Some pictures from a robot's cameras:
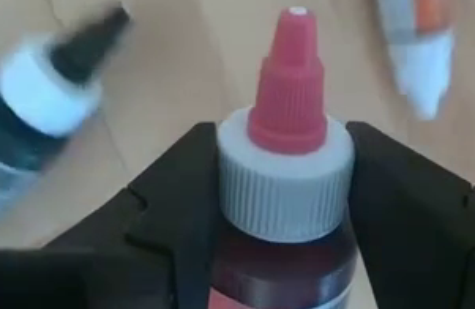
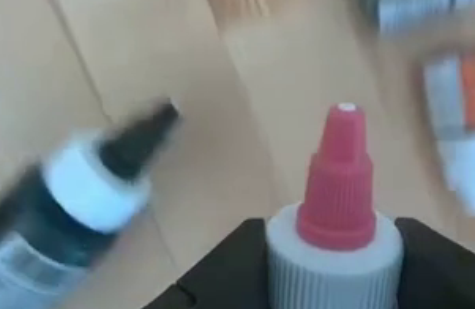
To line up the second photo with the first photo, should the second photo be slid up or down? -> up
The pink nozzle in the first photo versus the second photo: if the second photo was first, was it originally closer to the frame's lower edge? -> yes
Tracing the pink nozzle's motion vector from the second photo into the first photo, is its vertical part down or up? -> up
